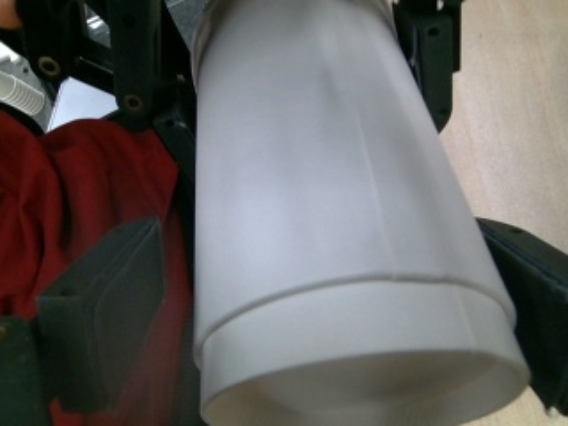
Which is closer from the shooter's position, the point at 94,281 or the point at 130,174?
the point at 94,281

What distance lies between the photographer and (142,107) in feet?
0.358

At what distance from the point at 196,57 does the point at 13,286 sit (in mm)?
207

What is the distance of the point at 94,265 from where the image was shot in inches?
2.84

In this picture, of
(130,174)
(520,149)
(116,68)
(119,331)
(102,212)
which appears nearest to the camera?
(119,331)

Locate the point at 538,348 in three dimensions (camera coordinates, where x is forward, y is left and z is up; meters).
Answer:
(0.073, -0.048, -0.025)

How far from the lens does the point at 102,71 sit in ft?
0.348

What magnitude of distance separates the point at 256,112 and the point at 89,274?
46 millimetres

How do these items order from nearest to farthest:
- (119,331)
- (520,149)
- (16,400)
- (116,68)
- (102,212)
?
(16,400) → (119,331) → (116,68) → (520,149) → (102,212)

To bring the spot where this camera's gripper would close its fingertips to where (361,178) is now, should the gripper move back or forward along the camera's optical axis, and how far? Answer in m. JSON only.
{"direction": "back", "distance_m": 0.042}

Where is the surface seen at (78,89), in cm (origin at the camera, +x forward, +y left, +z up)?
(103.7, 56.1, 33.8)

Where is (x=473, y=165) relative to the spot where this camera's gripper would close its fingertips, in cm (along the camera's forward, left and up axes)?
(7.0, -8.2, 2.9)

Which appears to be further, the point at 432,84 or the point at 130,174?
the point at 130,174

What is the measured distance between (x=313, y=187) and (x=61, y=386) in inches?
2.22

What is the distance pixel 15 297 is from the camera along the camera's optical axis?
0.231 m

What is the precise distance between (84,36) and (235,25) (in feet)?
0.137

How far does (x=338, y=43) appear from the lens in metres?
0.089

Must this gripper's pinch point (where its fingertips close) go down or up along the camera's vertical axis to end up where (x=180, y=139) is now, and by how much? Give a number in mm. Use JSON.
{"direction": "up", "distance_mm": 29}

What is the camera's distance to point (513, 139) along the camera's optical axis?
0.180 metres

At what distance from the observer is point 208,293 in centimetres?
7.0

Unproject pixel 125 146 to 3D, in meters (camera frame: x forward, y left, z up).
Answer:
(0.339, 0.141, 0.059)

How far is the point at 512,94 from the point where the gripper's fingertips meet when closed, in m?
0.140

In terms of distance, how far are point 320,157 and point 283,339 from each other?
3.4 centimetres

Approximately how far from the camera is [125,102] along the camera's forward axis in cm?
10.8

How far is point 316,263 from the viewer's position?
0.062 m

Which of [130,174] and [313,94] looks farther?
[130,174]

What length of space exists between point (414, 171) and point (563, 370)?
4.3cm
